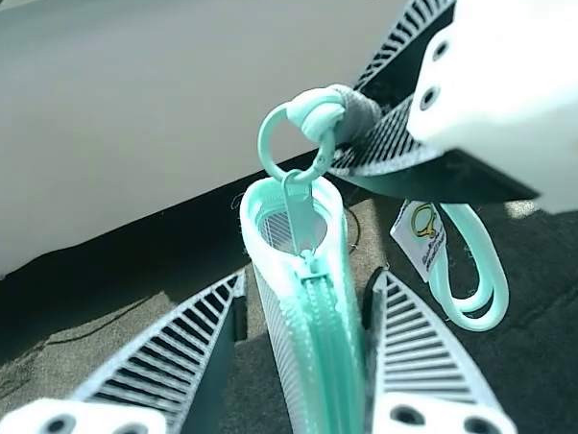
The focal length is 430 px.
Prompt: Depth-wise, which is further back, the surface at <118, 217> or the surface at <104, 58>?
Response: the surface at <118, 217>

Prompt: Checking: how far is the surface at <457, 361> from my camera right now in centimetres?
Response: 9.6 centimetres

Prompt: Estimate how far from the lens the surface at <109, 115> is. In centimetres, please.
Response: 38.3 centimetres

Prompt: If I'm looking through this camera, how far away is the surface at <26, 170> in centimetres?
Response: 38.9 centimetres

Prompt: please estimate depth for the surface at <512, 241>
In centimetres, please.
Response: 39.9 centimetres

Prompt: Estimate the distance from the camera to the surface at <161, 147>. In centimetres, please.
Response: 42.1 centimetres

